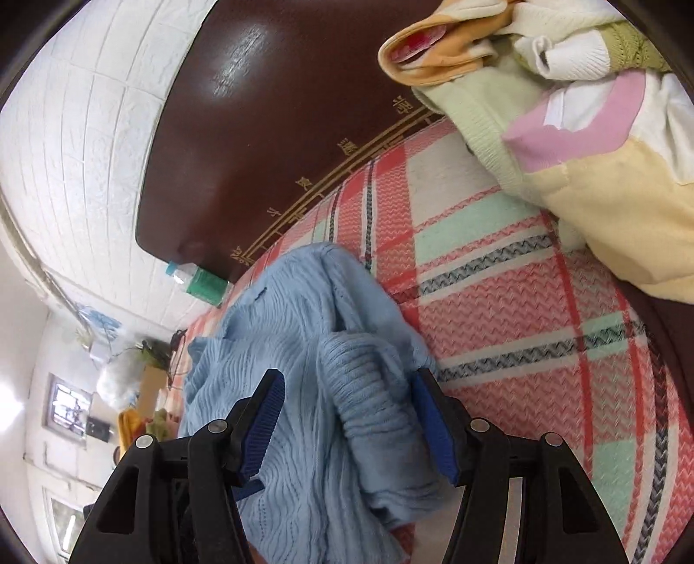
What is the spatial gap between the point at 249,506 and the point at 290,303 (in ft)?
0.496

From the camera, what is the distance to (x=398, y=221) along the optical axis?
0.551 ft

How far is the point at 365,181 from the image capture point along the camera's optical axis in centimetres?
22.3

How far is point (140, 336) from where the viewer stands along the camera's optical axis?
1.172 metres

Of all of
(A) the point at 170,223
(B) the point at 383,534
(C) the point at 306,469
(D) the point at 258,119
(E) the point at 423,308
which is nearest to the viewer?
(B) the point at 383,534

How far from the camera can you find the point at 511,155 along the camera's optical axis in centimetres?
7.4

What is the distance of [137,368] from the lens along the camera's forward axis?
1.061m

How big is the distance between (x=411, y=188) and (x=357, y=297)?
0.085 m

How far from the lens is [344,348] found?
0.112 meters

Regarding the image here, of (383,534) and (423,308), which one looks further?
(423,308)

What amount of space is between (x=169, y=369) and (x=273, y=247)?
96.7 cm

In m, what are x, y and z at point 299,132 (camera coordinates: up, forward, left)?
(0.175, 0.227, 0.049)

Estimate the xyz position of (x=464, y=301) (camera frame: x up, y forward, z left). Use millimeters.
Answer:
(1, 115, -54)

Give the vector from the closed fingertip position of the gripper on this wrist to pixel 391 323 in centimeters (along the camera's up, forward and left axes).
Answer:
(2.7, 1.1, -2.2)

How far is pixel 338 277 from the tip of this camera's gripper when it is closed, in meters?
0.071

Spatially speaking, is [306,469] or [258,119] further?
[258,119]

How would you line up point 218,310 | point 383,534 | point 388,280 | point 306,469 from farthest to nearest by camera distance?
1. point 218,310
2. point 388,280
3. point 306,469
4. point 383,534

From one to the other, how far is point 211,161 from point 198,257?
24.1 cm

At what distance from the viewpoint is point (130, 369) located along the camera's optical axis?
1.024 metres

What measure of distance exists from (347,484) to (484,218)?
0.138 metres

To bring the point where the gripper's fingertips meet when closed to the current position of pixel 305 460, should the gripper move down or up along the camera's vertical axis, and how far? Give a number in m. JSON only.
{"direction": "down", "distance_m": 0.036}

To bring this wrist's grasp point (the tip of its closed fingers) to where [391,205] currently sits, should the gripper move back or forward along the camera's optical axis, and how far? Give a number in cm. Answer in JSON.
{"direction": "forward", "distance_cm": 5.0}

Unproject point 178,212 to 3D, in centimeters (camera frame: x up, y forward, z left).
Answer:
(14.6, 34.4, 26.9)

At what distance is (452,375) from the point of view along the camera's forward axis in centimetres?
11.0

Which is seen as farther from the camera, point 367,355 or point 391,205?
point 391,205

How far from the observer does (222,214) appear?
347 millimetres

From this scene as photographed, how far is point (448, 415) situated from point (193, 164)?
36.3cm
